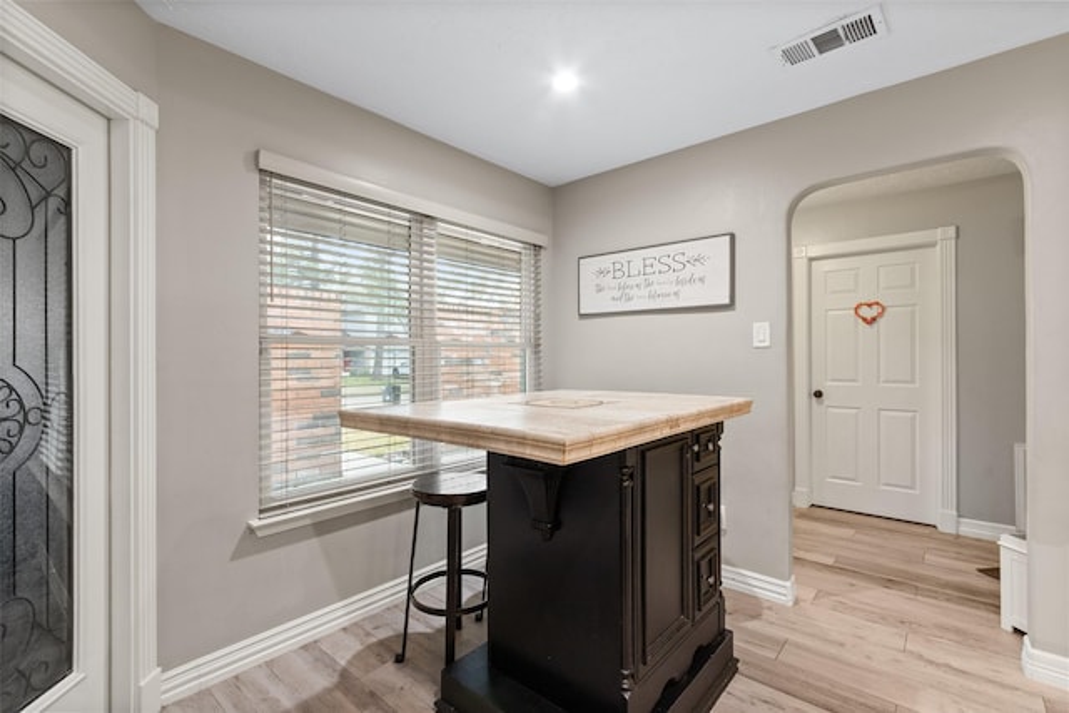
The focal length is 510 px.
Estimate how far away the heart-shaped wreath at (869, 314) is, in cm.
374.4
